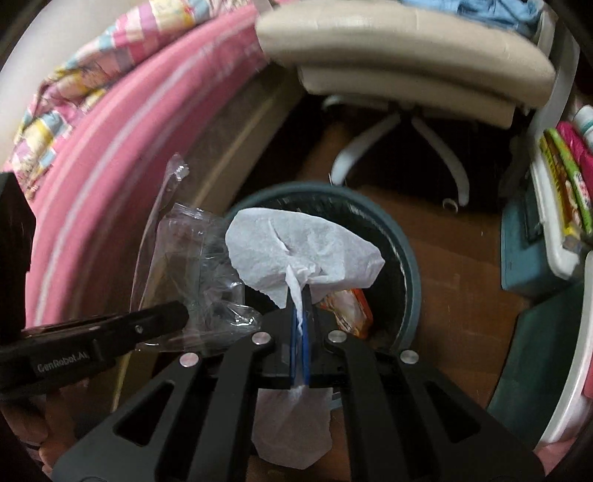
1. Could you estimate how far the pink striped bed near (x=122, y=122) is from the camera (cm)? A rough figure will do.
24 centimetres
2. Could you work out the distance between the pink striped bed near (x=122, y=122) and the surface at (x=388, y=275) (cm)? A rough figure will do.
45 centimetres
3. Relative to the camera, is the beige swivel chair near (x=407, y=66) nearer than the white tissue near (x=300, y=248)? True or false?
False
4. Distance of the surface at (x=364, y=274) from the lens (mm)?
135 millimetres
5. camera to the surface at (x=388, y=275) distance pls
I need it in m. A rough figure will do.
0.27 metres
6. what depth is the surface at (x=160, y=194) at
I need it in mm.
320 millimetres
